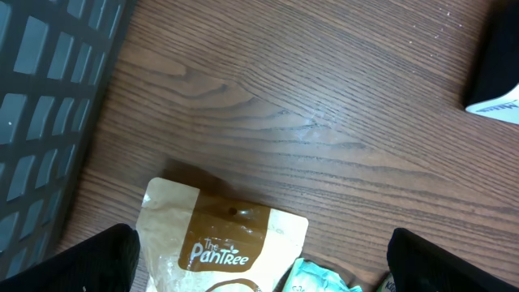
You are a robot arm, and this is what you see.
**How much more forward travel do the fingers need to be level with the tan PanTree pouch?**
0.095m

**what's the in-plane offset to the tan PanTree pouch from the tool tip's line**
Left 0.032m / down 0.102m

